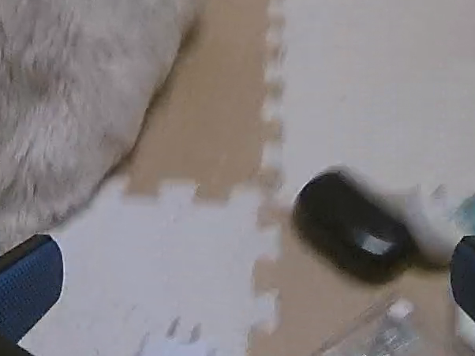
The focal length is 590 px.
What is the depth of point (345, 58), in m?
0.500
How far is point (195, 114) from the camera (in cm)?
44.5
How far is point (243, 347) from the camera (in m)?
0.305
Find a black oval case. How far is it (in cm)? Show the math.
Pixel: (349, 234)
Opposite edges: (303, 189), (400, 269)
Size in pixels = √((400 - 303)² + (269 - 189)²) = 126 px
Actual size ≈ 7.7 cm
Distance = focal length × actual size / size in pixels = 590 × 7.7 / 126 = 36.1 cm
